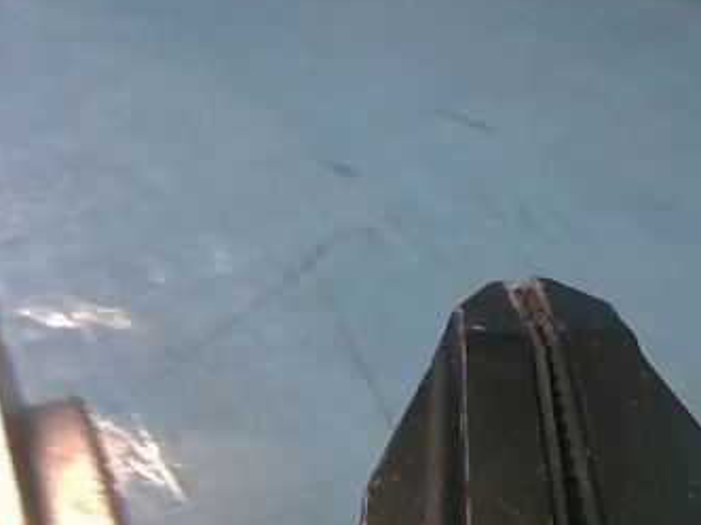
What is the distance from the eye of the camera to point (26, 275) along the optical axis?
289mm

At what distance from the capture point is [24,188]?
32.9 centimetres

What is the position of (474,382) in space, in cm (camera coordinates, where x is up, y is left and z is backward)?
(-1.1, -1.1, -7.5)

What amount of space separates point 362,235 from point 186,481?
0.365 ft

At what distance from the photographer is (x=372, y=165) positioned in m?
0.335

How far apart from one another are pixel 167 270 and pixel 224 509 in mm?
98

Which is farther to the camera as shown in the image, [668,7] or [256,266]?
[668,7]

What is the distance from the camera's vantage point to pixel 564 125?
35.6 cm

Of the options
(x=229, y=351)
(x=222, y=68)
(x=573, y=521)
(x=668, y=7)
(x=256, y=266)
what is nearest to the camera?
(x=573, y=521)

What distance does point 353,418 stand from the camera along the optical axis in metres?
0.238

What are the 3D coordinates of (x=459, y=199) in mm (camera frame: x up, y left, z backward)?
(24, -42, -317)

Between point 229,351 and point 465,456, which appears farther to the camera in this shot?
point 229,351

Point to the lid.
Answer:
(36, 515)

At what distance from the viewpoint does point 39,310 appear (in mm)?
275

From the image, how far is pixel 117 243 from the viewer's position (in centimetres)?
30.1

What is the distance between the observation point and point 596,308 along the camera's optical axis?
0.086 meters

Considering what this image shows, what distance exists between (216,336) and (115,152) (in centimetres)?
12.0
